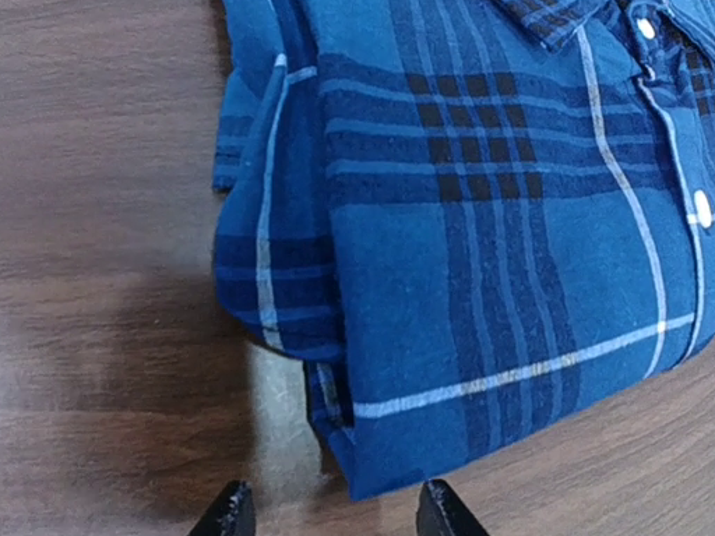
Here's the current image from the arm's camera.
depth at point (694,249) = 5.0 inches
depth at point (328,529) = 4.8 inches
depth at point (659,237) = 4.9 inches
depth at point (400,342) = 4.0 inches
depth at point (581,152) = 5.1 inches
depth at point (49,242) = 4.6 inches
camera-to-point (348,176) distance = 4.1 inches
